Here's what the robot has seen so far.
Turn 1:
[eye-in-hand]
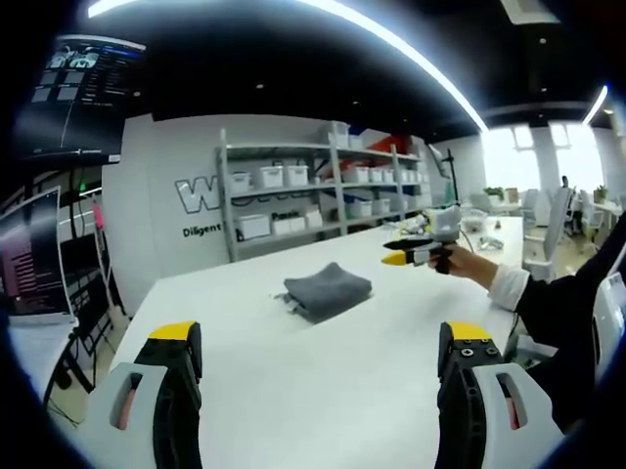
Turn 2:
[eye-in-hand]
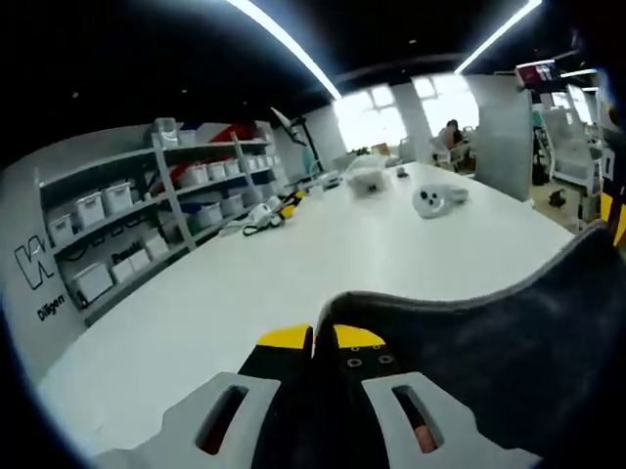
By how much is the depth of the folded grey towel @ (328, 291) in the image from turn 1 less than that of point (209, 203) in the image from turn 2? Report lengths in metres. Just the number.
2.57
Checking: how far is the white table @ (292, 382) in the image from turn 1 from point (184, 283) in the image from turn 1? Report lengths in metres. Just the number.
0.78
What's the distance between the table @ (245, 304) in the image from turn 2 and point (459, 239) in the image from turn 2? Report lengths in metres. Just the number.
0.32
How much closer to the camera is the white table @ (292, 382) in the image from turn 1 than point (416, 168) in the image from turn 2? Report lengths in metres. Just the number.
0.71
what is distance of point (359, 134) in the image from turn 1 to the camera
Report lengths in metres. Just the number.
3.98
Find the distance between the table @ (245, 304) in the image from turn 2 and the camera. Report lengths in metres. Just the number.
0.28
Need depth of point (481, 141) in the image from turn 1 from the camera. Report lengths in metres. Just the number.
4.02
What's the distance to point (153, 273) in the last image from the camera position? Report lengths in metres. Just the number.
1.81
